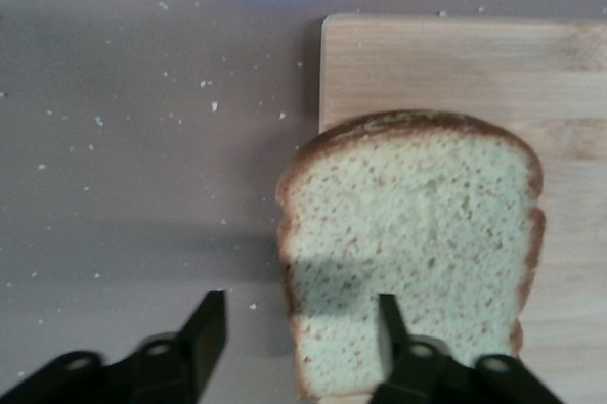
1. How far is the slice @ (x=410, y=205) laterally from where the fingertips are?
right by 0.042 m
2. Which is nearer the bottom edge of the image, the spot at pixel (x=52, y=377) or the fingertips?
the spot at pixel (x=52, y=377)
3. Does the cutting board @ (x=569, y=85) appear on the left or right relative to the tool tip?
right
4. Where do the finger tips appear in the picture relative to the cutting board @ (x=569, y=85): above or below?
below
